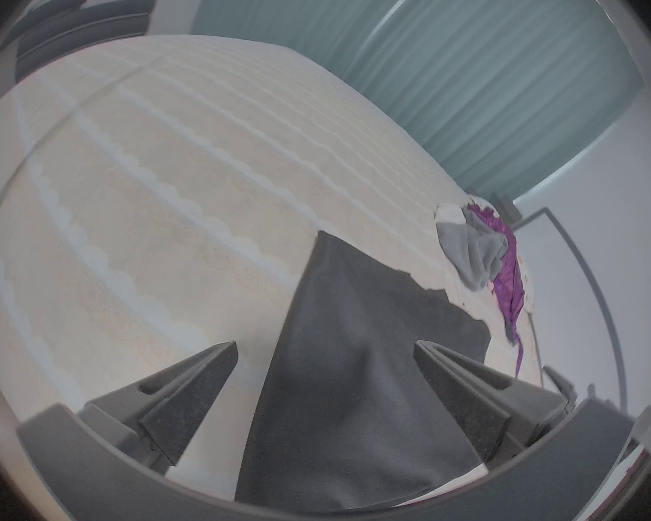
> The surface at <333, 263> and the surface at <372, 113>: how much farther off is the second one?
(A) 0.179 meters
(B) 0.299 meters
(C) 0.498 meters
C
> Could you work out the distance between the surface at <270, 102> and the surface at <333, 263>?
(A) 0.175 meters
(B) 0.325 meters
B
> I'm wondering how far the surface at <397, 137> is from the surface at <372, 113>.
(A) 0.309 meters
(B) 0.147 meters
B
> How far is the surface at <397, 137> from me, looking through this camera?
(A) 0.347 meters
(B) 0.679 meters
B
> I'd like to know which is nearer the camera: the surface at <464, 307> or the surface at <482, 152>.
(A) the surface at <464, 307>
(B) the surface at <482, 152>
A
